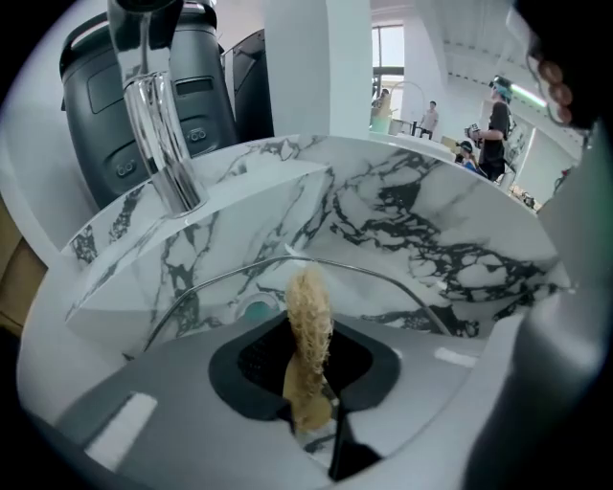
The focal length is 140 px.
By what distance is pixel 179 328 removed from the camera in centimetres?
13.9

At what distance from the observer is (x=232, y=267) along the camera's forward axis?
163mm

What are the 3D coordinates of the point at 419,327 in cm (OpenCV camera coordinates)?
(14.8, 10.8, 13.7)

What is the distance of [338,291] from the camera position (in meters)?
0.191

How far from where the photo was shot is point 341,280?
0.662 feet

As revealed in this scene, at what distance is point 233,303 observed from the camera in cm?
18.5

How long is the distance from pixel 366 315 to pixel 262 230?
6.57 inches

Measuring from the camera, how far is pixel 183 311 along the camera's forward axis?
5.33 inches

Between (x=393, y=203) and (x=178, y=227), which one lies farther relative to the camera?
(x=393, y=203)

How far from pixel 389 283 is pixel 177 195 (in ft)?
0.912

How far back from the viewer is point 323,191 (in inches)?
8.34

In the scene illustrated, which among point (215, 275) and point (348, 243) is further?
point (348, 243)

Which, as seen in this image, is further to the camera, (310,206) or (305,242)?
(305,242)

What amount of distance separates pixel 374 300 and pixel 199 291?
0.721 ft

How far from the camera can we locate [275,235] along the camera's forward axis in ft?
0.620

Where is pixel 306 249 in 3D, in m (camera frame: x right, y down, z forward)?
(0.007, 0.012, 0.253)

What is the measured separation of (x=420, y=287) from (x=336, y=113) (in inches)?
15.30
